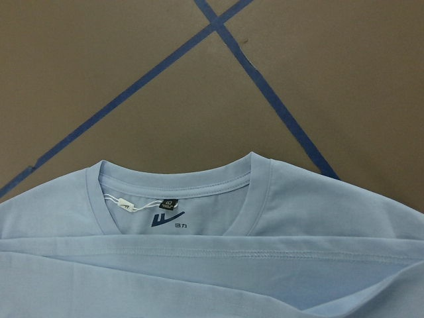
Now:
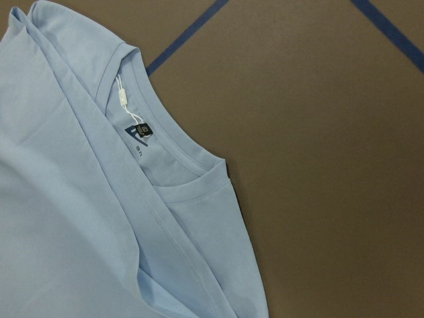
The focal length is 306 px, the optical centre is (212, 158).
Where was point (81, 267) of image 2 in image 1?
out of view
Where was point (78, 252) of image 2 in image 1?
out of view
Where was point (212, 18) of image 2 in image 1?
[144, 87]
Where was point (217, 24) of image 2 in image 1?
[148, 93]
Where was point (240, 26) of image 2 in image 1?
[168, 98]
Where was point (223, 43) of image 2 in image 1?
[151, 112]
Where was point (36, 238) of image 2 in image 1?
out of view
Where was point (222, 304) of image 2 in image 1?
out of view
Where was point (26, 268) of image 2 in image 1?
out of view
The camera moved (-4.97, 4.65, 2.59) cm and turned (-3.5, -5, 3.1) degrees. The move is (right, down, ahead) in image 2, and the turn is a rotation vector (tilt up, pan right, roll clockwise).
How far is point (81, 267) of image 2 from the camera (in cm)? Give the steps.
In image 1: out of view, so can't triangulate
Depth ≈ 33.7 cm
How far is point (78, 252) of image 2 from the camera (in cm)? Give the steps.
In image 1: out of view, so can't triangulate
Depth ≈ 34.0 cm
